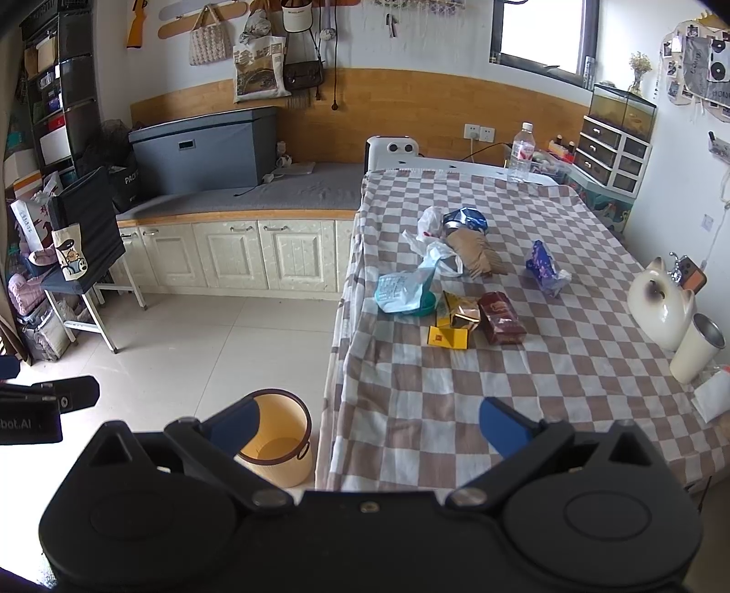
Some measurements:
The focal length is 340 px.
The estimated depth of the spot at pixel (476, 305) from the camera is 46 cm.
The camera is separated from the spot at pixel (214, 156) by 132 cm.
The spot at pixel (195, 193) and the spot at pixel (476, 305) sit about 149 cm from each other.
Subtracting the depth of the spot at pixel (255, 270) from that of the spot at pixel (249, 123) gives -29 cm.
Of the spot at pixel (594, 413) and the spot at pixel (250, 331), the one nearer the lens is the spot at pixel (594, 413).
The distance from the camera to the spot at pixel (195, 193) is 141 cm.
